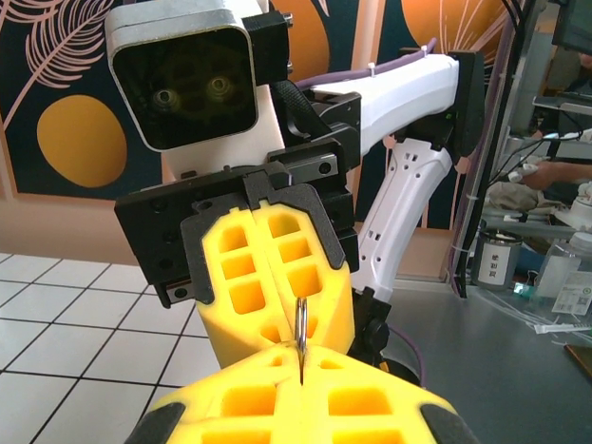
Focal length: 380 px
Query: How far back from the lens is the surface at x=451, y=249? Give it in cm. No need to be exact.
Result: 76 cm
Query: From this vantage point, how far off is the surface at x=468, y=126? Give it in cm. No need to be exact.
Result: 42 cm
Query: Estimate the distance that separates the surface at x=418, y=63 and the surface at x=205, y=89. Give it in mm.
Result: 318 mm
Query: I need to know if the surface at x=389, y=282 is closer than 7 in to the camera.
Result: no
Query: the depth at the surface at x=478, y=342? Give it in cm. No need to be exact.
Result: 61 cm
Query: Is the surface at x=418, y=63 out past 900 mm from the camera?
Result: no
